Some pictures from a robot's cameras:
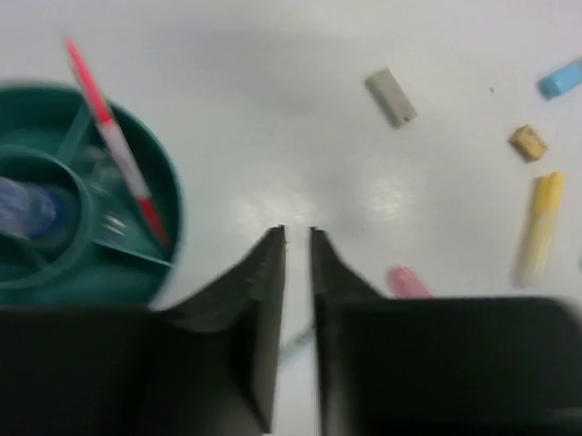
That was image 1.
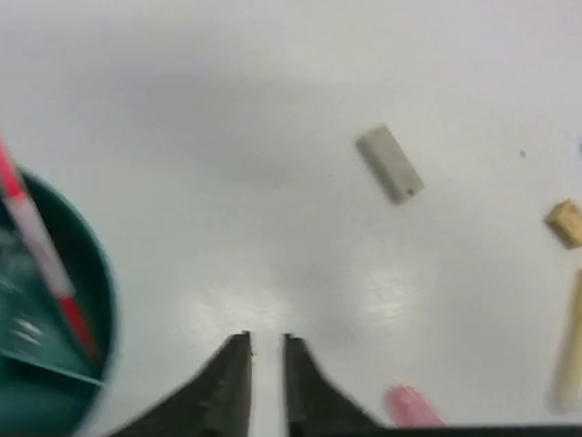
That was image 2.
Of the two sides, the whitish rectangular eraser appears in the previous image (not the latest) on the right.
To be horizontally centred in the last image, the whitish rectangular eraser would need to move left.
